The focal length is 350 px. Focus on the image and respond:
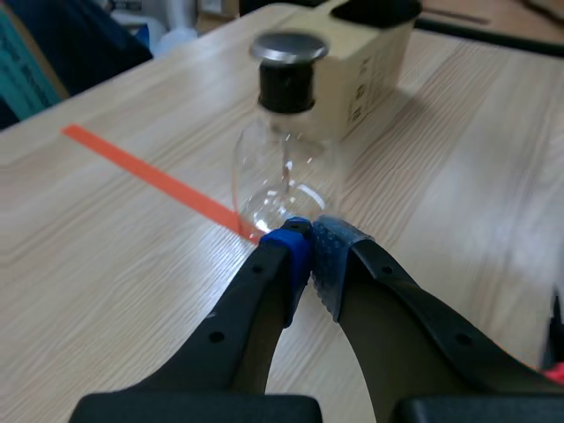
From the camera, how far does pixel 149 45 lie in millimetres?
2098

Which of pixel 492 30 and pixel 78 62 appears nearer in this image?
pixel 78 62

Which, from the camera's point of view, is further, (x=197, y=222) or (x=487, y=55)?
(x=487, y=55)

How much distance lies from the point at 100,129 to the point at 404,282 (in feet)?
1.460

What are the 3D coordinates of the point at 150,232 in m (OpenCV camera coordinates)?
(-0.121, 0.012, 0.311)

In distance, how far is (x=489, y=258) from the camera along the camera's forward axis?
0.940 ft

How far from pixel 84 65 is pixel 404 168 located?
0.483 metres

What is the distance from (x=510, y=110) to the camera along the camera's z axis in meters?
0.434

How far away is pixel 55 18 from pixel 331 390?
572mm

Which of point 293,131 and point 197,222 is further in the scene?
point 197,222

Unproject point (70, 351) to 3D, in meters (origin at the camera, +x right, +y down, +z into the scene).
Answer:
(-0.151, 0.093, 0.241)

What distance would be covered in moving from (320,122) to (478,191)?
0.175m

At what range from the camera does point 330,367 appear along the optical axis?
0.232 m

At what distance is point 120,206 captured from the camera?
33.3 centimetres

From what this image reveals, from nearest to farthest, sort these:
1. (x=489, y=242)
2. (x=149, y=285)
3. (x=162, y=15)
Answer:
(x=149, y=285)
(x=489, y=242)
(x=162, y=15)

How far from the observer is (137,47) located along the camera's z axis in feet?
2.106

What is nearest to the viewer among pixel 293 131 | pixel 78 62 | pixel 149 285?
pixel 293 131

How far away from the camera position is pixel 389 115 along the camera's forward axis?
1.417 ft

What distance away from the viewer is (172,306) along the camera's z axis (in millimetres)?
263

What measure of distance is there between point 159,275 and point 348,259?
0.224 m

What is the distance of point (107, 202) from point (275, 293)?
30.7 centimetres

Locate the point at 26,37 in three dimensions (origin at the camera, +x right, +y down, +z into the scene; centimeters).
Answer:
(-34.5, -24.3, 45.9)

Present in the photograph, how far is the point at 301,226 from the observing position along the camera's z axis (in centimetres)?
11.6
